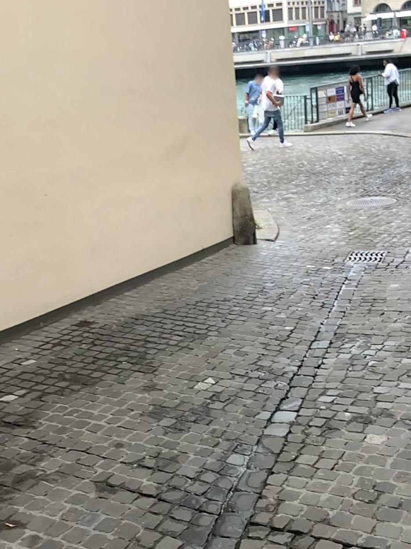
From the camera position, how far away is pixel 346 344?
4.86 m

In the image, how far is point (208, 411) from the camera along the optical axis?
13.1 ft

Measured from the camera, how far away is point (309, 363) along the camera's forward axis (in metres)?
4.57

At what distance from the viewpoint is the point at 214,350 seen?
4938mm

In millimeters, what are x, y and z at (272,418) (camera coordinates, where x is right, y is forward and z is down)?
(362, 3854, 776)

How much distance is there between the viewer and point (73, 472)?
339 centimetres

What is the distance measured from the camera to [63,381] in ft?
15.0

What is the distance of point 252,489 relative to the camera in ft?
10.3

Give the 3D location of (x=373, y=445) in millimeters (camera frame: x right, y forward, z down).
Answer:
(812, 3423, 823)

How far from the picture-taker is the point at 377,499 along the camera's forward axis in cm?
294

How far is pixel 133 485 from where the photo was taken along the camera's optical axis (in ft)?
10.6
